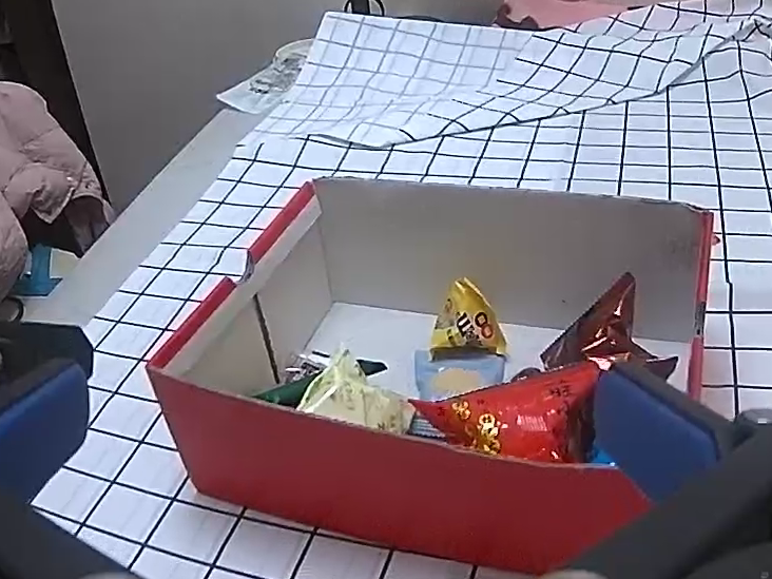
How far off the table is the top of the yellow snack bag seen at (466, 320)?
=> 4.8 centimeters.
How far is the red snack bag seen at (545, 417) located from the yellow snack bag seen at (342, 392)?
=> 11.0 centimeters.
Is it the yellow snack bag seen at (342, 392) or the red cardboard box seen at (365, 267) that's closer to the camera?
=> The yellow snack bag.
